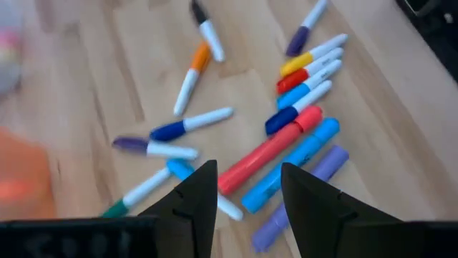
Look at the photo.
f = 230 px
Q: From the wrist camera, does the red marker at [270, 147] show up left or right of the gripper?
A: right
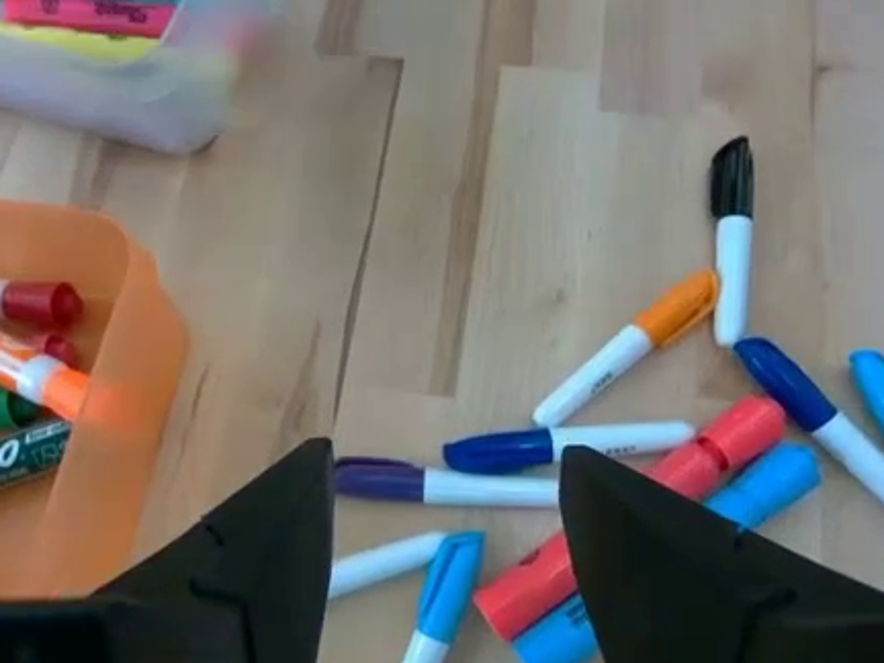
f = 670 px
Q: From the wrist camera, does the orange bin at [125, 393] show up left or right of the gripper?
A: left
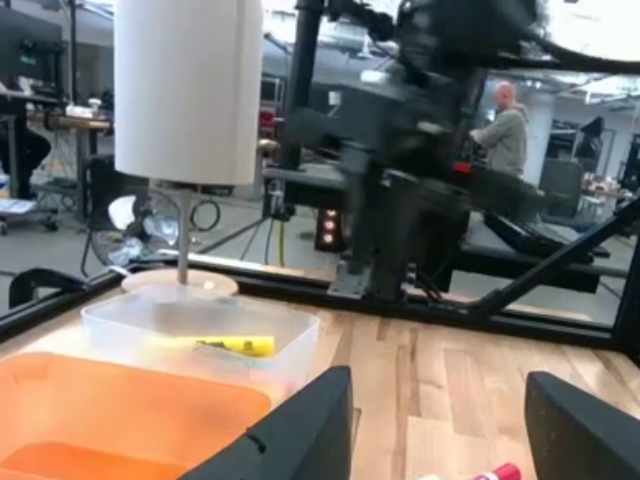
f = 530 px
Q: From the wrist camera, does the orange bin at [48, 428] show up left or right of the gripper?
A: left
